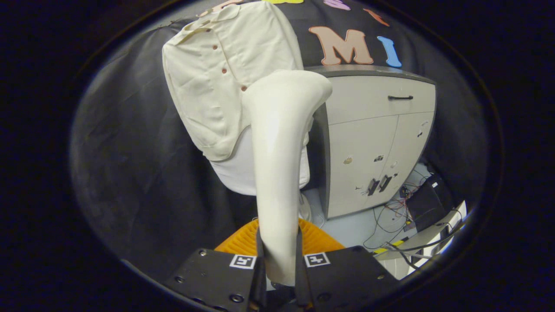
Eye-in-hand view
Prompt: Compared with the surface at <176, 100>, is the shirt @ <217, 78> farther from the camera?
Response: No.

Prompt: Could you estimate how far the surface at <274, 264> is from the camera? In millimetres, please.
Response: 91 mm.

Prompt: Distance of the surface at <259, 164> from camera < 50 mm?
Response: No.

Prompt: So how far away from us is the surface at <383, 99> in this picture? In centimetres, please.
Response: 27.7 cm.

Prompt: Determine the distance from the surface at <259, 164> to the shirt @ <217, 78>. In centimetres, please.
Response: 34.0 cm.

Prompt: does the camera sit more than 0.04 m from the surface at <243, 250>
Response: Yes.

